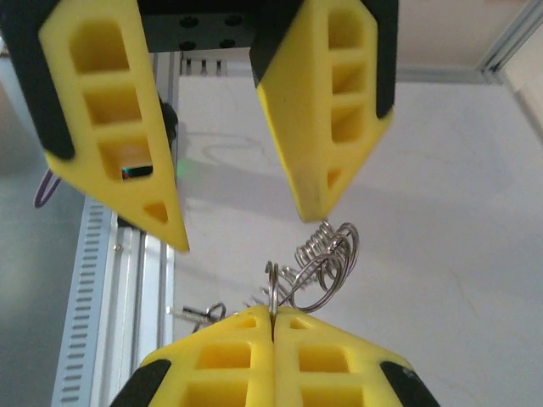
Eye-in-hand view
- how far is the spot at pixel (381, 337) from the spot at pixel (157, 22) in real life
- Approximately 17.7 inches
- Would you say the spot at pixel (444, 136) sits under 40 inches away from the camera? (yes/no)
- Yes
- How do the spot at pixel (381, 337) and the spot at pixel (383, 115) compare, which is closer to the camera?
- The spot at pixel (383, 115)
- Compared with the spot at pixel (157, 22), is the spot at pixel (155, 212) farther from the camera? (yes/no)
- No
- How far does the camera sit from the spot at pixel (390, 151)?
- Approximately 23.7 inches
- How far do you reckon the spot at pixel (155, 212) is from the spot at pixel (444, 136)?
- Approximately 26.6 inches
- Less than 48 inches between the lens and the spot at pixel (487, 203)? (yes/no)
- Yes
